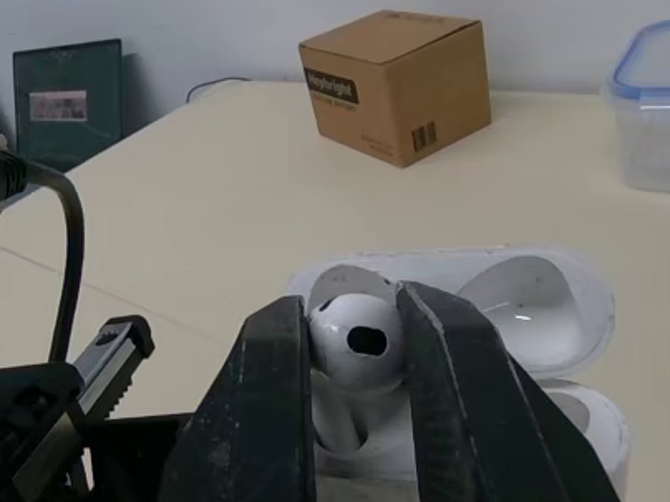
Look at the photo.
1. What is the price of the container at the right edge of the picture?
The photo does not show its price.
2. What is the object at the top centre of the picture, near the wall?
It is a brown cardboard box with a dark label.
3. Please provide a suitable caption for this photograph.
A gripper with dark fingers holds a small white object above a pale tabletop.
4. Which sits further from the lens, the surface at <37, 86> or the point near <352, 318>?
the surface at <37, 86>
